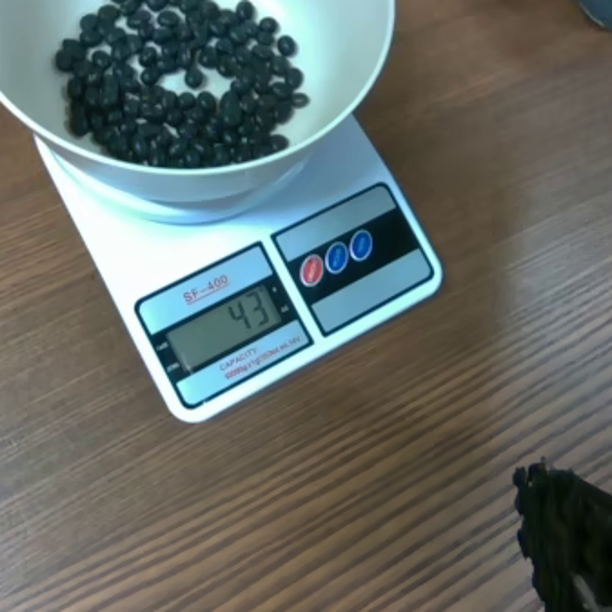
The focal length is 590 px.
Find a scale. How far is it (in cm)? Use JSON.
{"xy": [253, 278], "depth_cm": 28.0}
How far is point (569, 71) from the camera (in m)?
0.363
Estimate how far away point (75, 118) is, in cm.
26.5
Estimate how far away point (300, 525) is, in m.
0.273
